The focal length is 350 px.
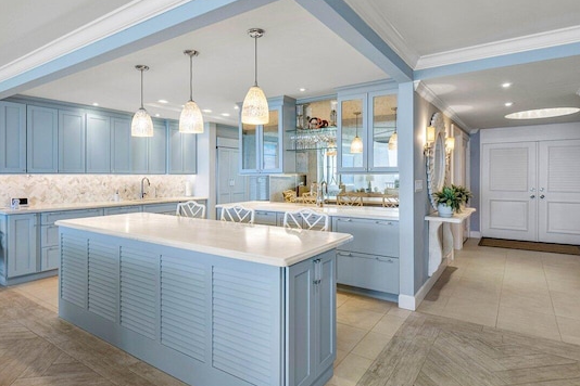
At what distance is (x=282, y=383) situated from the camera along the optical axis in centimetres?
197

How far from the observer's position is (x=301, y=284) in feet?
6.84

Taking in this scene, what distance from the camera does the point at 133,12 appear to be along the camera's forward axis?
7.61 ft

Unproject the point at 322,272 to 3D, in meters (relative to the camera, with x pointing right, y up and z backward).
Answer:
(0.20, -0.51, -2.27)

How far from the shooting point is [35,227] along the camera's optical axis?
14.6ft

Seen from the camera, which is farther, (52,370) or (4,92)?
(4,92)

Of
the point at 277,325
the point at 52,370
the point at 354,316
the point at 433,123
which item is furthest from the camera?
the point at 433,123

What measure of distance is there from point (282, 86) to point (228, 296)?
9.82ft

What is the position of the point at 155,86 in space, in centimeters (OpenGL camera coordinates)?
(-173, 138, -431)

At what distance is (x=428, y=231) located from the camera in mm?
4328

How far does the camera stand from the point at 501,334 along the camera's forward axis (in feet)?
10.7

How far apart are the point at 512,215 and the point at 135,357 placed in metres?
7.84

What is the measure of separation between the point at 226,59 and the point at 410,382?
10.1ft

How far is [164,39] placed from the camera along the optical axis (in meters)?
2.37

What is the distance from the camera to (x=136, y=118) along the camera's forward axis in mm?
3249

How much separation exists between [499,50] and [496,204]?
5.60m

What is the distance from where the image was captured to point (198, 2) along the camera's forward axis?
1.99m

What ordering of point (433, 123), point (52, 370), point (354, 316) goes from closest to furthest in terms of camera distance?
point (52, 370) < point (354, 316) < point (433, 123)

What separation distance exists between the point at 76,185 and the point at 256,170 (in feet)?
10.1

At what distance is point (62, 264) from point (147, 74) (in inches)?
86.3

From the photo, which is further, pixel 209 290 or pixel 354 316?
pixel 354 316

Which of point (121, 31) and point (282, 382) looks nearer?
point (282, 382)

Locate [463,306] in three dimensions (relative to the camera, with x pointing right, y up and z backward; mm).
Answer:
(1853, -1217, -3905)
